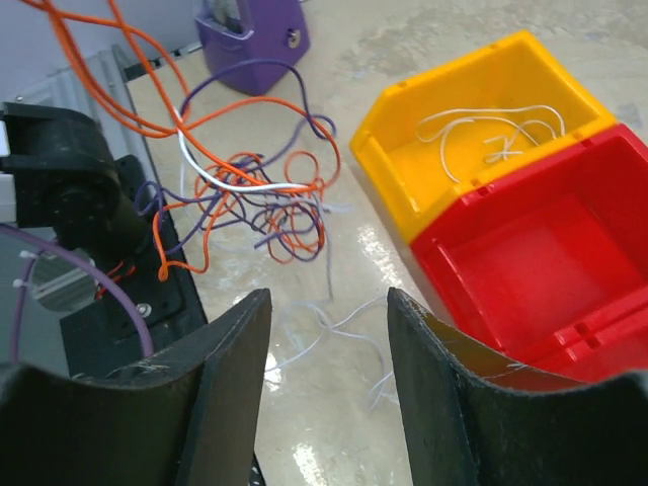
- TCP lateral offset to the yellow plastic bin at pixel x=513, y=73: 16.7 cm right
- finger-to-purple plastic block at pixel x=275, y=32 gap: 38.0 cm
- lateral correction for the red plastic bin at pixel x=534, y=262: Right
- gripper approach offset of the yellow plastic bin at pixel x=513, y=73: 27.2 cm
